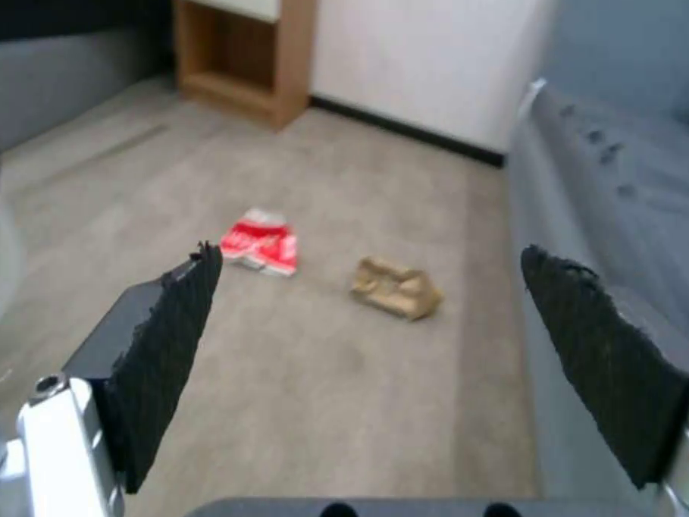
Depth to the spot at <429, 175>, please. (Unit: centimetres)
129.3 cm

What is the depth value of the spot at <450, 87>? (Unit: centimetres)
140.8 cm

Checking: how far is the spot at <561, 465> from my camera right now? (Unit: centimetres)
44.0 cm

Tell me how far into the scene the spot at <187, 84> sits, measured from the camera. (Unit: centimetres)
136.9 cm

